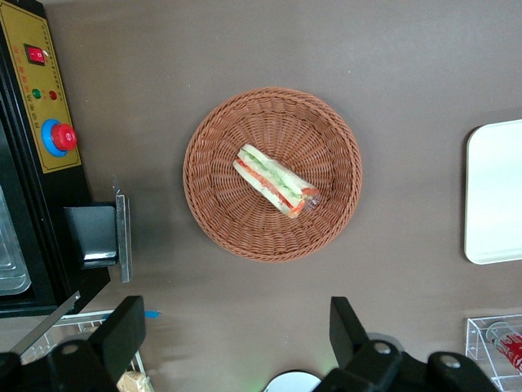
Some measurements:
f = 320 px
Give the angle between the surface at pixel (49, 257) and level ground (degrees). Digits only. 71
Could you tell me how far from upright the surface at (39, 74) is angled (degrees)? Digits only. 1
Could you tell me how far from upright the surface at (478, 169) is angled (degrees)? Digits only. 88
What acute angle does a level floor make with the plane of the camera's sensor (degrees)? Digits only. 16
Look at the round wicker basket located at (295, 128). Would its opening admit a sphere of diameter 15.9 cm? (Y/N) Y
